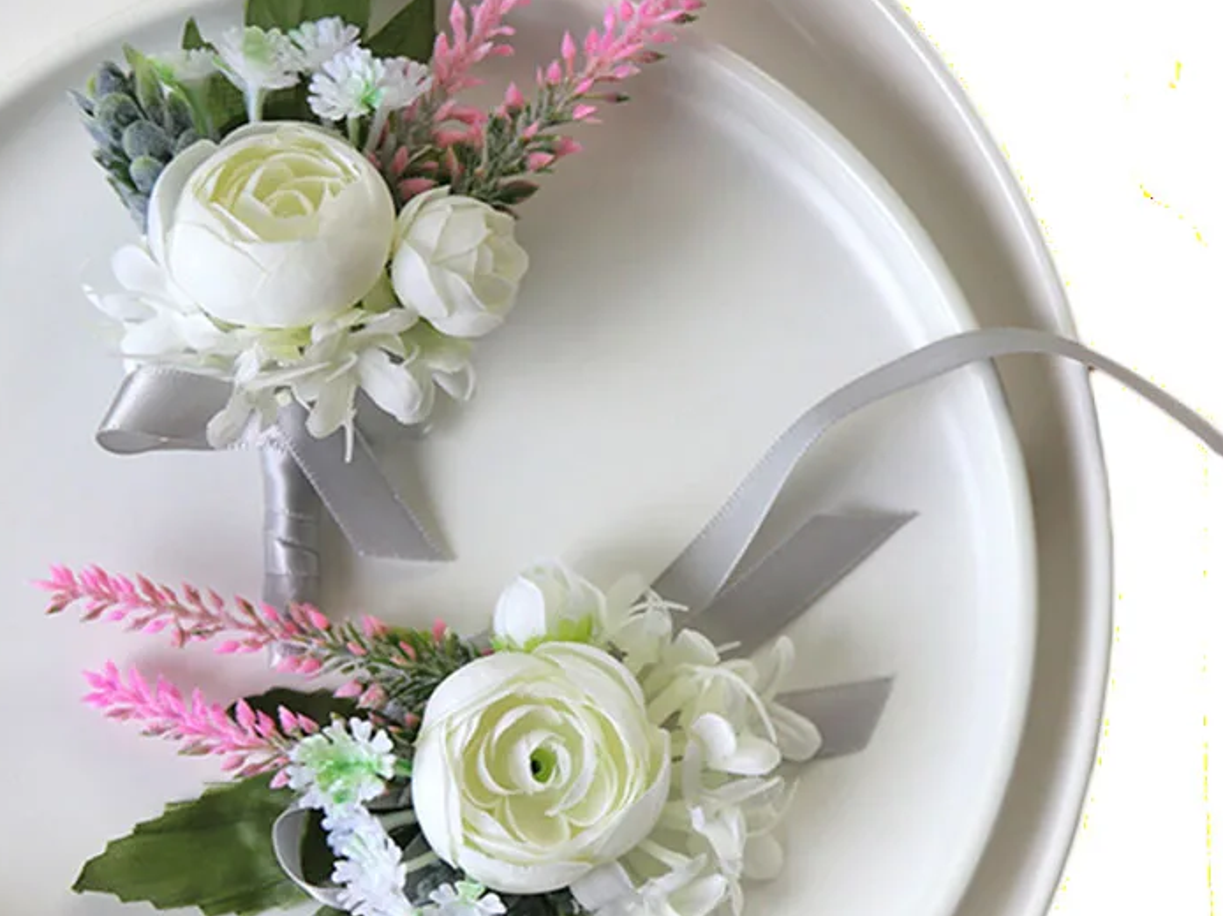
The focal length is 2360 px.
The 3D distance between the boutonniere @ <344, 199> and the gray satin ribbon @ <286, 478> comes to 2 inches.
Lengthwise, the gray satin ribbon @ <286, 478> comes in at around 2 inches.
